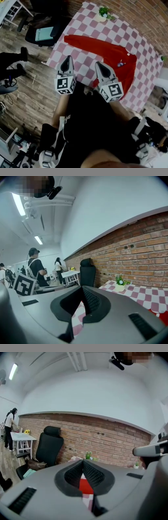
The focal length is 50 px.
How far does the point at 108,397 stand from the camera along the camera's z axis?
589 mm

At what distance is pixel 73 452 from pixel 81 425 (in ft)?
1.47

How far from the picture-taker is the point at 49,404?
2.563 feet

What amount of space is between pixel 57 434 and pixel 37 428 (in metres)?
0.86

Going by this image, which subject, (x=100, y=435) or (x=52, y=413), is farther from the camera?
(x=52, y=413)

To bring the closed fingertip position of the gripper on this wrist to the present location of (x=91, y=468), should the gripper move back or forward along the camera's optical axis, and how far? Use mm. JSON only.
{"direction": "back", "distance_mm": 33}

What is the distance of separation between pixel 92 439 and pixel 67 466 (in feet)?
2.25

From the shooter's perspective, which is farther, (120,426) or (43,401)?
(43,401)

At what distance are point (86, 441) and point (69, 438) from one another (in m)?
0.28

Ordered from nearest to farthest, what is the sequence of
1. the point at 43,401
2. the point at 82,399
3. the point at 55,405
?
the point at 82,399 < the point at 55,405 < the point at 43,401

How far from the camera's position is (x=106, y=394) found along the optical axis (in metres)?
0.59

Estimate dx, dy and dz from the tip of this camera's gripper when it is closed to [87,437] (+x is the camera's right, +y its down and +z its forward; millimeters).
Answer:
(54, -25, 649)

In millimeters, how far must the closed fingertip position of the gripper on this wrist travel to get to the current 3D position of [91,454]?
679

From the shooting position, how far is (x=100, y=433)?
729 millimetres

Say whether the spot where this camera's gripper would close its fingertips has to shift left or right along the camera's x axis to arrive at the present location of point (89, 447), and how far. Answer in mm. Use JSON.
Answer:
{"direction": "right", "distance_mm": 74}

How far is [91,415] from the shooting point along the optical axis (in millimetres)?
675

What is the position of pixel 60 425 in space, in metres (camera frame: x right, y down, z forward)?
(-0.427, -0.198, 0.854)

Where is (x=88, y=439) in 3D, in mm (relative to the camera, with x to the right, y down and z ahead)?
(73, 48, 756)

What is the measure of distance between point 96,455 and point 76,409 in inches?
29.30

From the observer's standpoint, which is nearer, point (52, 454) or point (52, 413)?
point (52, 454)

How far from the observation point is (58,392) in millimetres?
759

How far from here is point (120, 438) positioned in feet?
2.19

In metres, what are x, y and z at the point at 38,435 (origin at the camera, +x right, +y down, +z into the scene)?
(-1.114, -0.011, 0.967)

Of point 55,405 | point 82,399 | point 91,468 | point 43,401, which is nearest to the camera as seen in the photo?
point 91,468

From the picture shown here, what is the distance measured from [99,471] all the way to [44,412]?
126.9 centimetres

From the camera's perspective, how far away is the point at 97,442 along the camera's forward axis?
73.1cm

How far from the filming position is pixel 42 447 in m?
0.69
